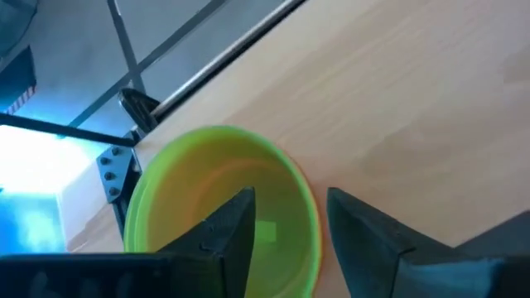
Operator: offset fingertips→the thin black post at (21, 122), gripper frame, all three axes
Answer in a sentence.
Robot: Move 0.189 m left, 0.009 m up and 0.091 m forward.
